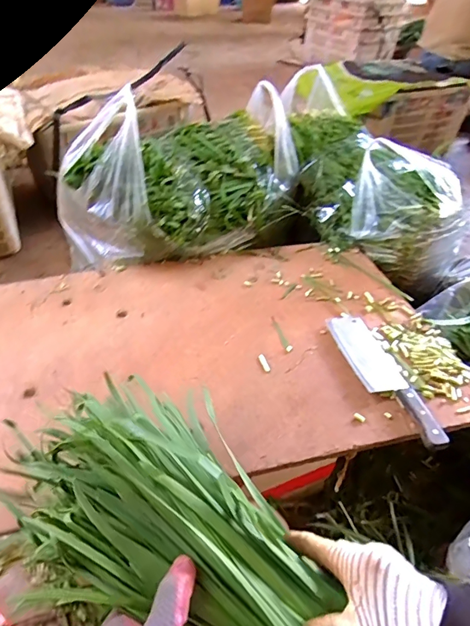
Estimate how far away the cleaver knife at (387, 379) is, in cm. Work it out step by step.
Edges: (338, 316), (434, 449)
Physical size across the view ≈ 25.1 cm
Size in pixels = √((434 − 338)² + (449 − 316)²) = 164 px
Focal length ≈ 430 px
Depth = focal length × physical size / size in pixels = 430 × 25.1 / 164 = 65.8 cm
